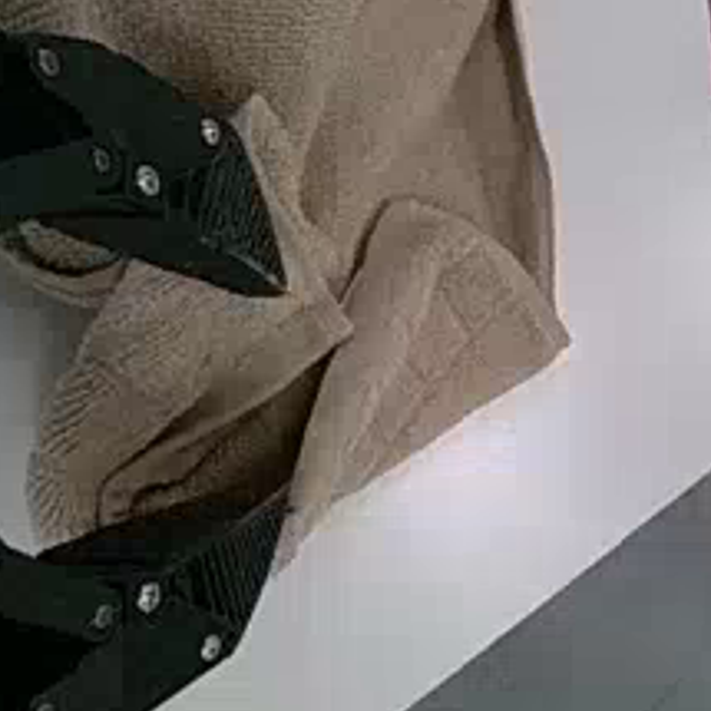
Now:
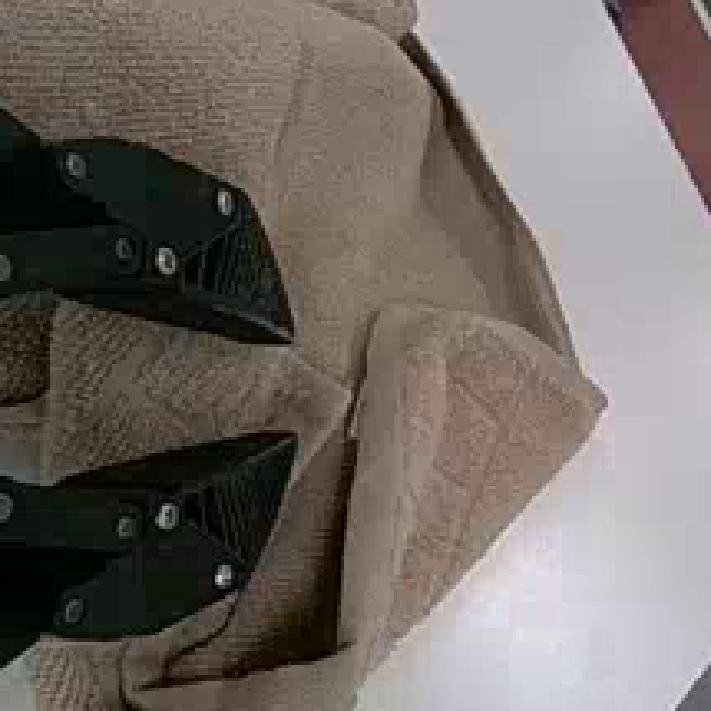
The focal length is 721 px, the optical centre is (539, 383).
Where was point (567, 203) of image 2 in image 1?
[594, 124]
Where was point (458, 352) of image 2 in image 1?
[450, 264]
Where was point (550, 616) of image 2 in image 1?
[473, 505]
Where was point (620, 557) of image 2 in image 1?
[545, 466]
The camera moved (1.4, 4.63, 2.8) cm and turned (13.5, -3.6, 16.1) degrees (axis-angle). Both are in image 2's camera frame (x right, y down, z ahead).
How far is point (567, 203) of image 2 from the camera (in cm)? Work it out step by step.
Match in image 1: (594, 124)
Lens distortion: small
Corrected for the turn = (594, 124) rotated by (-13.5, 3.6, -16.1) degrees = (588, 290)
Disparity in y = 290 - 203 = 87 px
Pixels from centre = 290 - 383 = -93 px
Depth = (focal length · move down - pixels from centre · move ahead) / disparity = (721 · 4.63 - (-93) · 2.8) / 87 = (3338.23 - (-260.4)) / 87 = 3598.63 / 87 = 41.4 cm
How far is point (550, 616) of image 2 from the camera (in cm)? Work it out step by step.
Match in image 1: (473, 505)
Lens distortion: small
Corrected for the turn = (473, 505) rotated by (-13.5, 3.6, -16.1) degrees = (579, 696)
Disparity in y = 696 - 616 = 80 px
Pixels from centre = 696 - 383 = 313 px
Depth = (focal length · move down - pixels from centre · move ahead) / disparity = (721 · 4.63 - 313 · 2.8) / 80 = (3338.23 - 876.4) / 80 = 2461.83 / 80 = 30.8 cm
